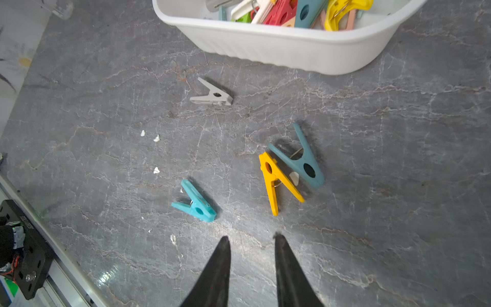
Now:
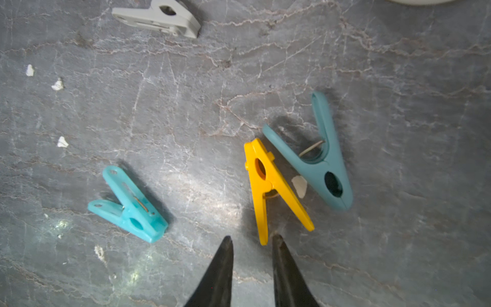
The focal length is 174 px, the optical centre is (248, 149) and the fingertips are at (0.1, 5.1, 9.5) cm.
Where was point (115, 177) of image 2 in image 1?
[186, 184]
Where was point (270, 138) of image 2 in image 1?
[272, 149]
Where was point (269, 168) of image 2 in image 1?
[273, 167]
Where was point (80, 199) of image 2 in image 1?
[164, 204]
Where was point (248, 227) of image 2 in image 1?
[266, 209]
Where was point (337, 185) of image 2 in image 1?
[313, 171]
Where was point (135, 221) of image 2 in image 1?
[199, 209]
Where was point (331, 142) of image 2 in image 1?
[304, 146]
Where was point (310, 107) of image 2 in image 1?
[294, 131]
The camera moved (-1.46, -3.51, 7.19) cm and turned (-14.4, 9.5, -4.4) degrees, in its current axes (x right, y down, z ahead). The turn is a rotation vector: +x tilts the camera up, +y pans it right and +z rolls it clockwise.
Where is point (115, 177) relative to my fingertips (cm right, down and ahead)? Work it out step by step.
Same point in image 1: (186, 184)
Lens distortion: small
Corrected for the turn = (186, 184) rotated by (14.4, -9.5, 4.4) degrees = (151, 134)
Disparity in y = 134 - 177 = -43 px
Pixels from centre = 134 - 149 = -15 px
Depth = (focal length × move down - pixels from centre × move ahead) / disparity = (174 × (-3.51) - (-15) × 7.19) / (-43) = (-610.74 - (-107.85)) / (-43) = -502.89 / (-43) = 11.7 cm
Right of the camera ≈ -9.1 cm
Down from the camera ≈ 1.8 cm
Offset = (right, down, depth) - fingertips = (-9.1, 1.8, 11.7) - (0.1, 5.1, 9.5) = (-9.2, -3.3, 2.2) cm
Is that point where the fingertips would close? no
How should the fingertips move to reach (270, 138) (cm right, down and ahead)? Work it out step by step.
Same point in image 1: (272, 149)
Lens distortion: small
Corrected for the turn = (272, 149) rotated by (14.4, -9.5, 4.4) degrees = (245, 105)
Disparity in y = 105 - 138 = -33 px
Pixels from centre = 105 - 149 = -44 px
Depth = (focal length × move down - pixels from centre × move ahead) / disparity = (174 × (-3.51) - (-44) × 7.19) / (-33) = (-610.74 - (-316.36)) / (-33) = -294.38 / (-33) = 8.9 cm
Right of the camera = (x - centre x) × depth / focal length = (270 - 248) × 8.9 / 174 = 1.1 cm
Down from the camera = (y - centre y) × depth / focal length = (138 - 149) × 8.9 / 174 = -0.6 cm
Offset = (right, down, depth) - fingertips = (1.1, -0.6, 8.9) - (0.1, 5.1, 9.5) = (1.0, -5.7, -0.6) cm
Is that point where the fingertips would close? no
